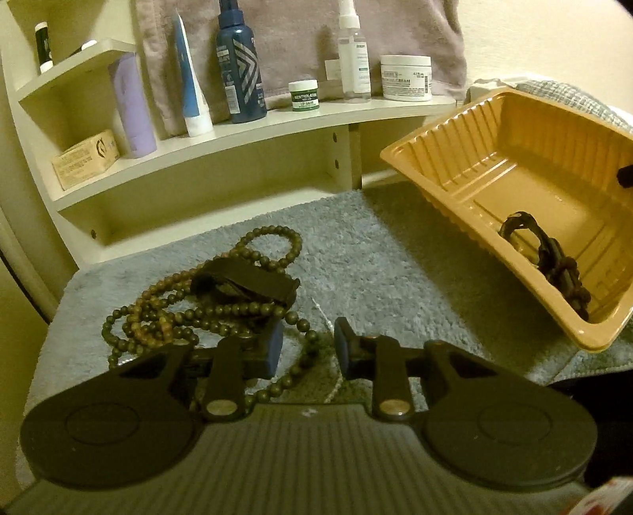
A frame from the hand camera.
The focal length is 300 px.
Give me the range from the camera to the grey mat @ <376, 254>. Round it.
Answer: About 23 centimeters.
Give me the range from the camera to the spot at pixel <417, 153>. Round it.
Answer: About 28 centimeters.
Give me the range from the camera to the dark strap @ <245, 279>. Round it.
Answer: About 18 centimeters.
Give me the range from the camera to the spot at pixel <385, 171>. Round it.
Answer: About 37 centimeters.
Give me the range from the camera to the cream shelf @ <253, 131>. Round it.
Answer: About 25 centimeters.
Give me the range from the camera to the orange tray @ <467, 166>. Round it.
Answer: About 29 centimeters.
